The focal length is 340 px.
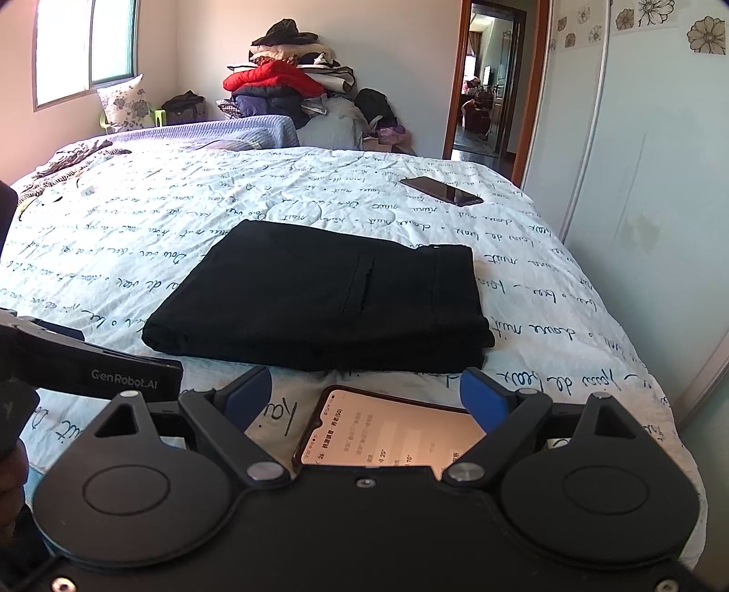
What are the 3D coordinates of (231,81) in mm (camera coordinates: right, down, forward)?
(-966, -1524, 1938)

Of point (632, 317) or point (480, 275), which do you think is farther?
point (632, 317)

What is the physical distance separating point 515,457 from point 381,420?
0.524 ft

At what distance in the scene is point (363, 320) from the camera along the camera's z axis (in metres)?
0.267

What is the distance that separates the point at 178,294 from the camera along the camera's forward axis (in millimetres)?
276

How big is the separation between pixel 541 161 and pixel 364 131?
1.376 m

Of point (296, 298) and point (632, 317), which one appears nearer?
point (296, 298)

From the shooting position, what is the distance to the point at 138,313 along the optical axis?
0.930 ft

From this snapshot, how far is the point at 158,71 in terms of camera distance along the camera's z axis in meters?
2.175

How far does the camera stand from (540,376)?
0.800ft

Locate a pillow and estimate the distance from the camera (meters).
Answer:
[125, 101], 1.772 meters

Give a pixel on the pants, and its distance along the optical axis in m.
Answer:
(318, 300), 0.289 m

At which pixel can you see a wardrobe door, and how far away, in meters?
[638, 159], 0.543 meters

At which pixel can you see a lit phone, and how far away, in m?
[392, 433], 0.203 m

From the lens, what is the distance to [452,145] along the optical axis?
8.328ft

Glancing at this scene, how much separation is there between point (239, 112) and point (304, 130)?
46.4 centimetres

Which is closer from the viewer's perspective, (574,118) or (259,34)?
(574,118)

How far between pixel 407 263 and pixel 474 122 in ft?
15.249

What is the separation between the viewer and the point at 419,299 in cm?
29.4

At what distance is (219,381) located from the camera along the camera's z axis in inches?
8.94

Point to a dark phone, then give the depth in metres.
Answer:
(441, 191), 0.601 metres

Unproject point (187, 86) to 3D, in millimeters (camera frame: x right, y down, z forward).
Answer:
(-1728, -2004, 2482)
